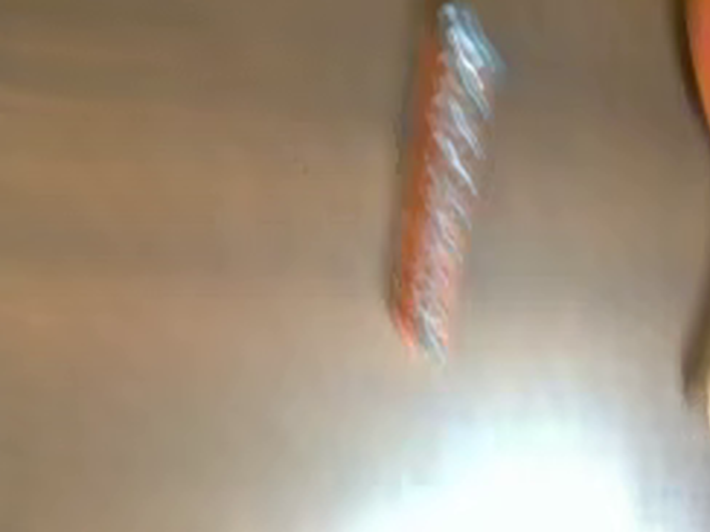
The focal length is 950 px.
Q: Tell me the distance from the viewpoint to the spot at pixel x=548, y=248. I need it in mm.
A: Looks like 387 mm.
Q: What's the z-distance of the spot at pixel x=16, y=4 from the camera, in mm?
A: It's about 333 mm away.
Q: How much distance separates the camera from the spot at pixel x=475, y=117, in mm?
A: The camera is 370 mm from the spot at pixel x=475, y=117.
